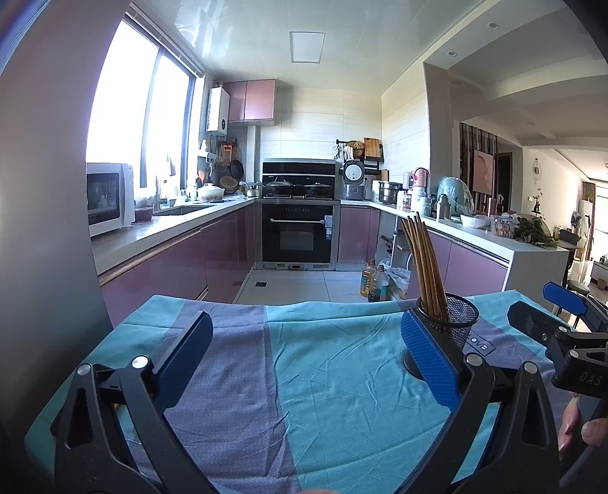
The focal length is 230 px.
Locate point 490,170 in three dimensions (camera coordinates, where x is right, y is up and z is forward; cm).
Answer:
(297.8, 122.9, 277.2)

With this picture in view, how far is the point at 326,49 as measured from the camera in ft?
5.100

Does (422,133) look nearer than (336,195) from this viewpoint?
Yes

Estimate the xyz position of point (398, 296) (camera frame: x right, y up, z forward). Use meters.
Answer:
(0.713, -0.392, 1.676)

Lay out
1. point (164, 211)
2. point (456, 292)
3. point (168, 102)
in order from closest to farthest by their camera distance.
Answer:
point (456, 292) → point (164, 211) → point (168, 102)

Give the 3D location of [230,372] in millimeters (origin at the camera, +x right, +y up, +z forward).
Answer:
(-93, -156, 247)

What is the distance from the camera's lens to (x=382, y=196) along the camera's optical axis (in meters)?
2.154

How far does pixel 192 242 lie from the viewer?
0.937m

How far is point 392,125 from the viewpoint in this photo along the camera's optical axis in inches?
90.84

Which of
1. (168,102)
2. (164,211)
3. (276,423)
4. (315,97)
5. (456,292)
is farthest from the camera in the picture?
(315,97)

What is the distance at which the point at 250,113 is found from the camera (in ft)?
7.599

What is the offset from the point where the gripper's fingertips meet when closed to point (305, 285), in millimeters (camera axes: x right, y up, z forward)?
(-7, -337, 2058)

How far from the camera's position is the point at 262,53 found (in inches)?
63.90

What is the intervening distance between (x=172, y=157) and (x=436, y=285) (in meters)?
2.237

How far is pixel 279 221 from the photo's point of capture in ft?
7.808

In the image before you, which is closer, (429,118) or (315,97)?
(429,118)

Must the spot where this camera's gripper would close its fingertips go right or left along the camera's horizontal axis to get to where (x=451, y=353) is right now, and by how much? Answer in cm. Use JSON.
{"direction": "right", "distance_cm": 5.6}

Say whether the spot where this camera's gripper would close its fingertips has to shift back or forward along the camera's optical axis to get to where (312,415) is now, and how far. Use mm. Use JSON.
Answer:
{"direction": "forward", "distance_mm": 66}

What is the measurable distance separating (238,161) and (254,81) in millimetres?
1019

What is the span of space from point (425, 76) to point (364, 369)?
220.1cm

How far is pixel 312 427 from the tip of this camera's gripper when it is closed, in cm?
15.5

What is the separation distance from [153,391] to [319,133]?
9.744 feet

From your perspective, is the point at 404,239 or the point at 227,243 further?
the point at 404,239

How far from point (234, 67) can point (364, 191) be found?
6.454 ft

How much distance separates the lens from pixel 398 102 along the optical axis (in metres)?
2.059

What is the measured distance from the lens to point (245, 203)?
6.468 feet

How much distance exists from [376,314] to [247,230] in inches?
76.78
